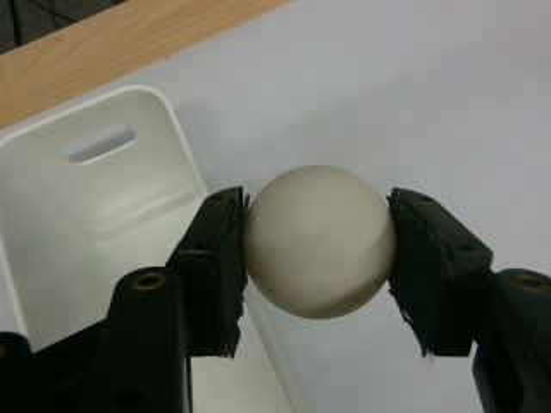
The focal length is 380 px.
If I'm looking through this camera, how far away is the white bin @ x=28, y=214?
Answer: Somewhere near 20.6 centimetres.
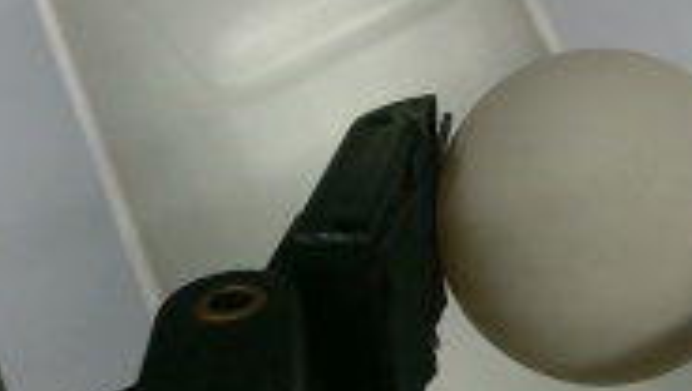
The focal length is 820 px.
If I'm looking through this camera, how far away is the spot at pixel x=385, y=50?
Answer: Somewhere near 27.1 centimetres.
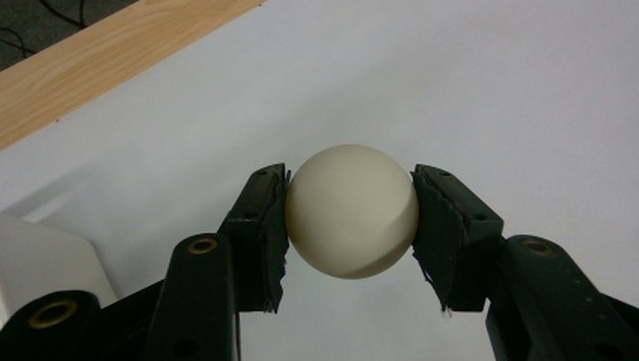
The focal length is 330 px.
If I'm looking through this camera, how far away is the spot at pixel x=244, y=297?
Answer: Somewhere near 7.9 centimetres.
